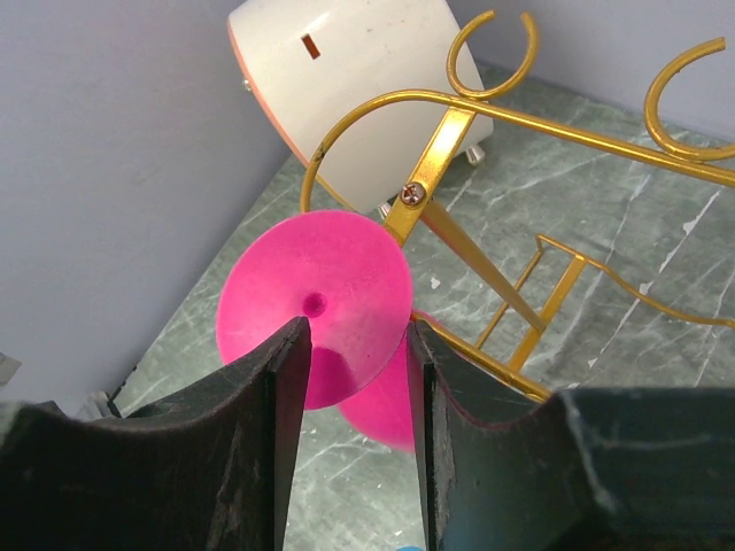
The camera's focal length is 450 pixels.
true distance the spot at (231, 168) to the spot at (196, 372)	30 centimetres
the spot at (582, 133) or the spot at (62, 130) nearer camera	the spot at (582, 133)
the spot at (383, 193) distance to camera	48 centimetres
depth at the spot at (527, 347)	40 centimetres
